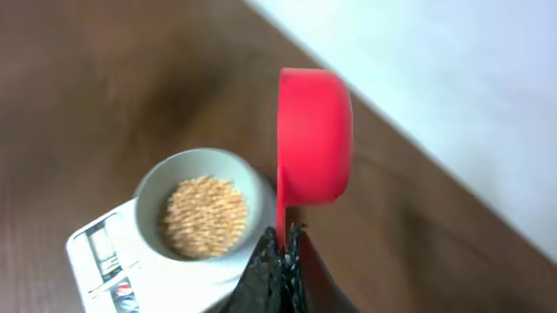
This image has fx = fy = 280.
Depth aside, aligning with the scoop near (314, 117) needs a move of 14 mm right and 40 mm up.
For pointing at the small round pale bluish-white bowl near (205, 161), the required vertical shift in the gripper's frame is down.
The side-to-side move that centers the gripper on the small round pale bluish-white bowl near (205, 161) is 79 mm left.
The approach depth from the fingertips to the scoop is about 29 mm.
